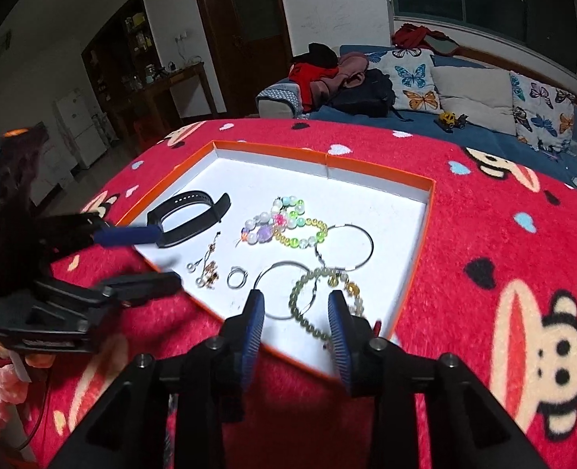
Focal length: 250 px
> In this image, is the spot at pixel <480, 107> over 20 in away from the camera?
Yes.
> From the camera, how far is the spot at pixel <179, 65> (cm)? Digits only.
202.5
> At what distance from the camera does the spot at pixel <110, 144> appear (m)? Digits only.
3.311
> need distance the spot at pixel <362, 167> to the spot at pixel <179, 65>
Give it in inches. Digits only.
112.5
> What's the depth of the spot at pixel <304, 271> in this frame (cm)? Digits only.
18.9
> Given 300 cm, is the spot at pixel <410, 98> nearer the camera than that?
Yes.
